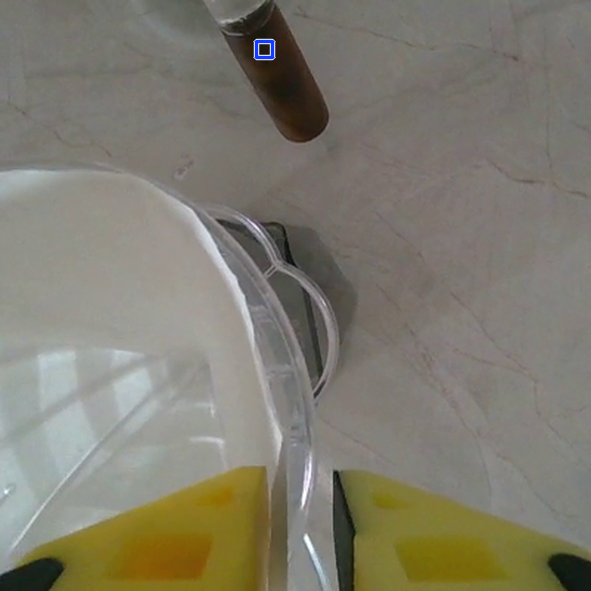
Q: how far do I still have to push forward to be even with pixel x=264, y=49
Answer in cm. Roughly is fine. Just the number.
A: 13
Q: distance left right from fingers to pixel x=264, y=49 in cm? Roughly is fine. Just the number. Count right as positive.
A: -1
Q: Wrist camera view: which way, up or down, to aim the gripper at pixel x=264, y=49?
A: up
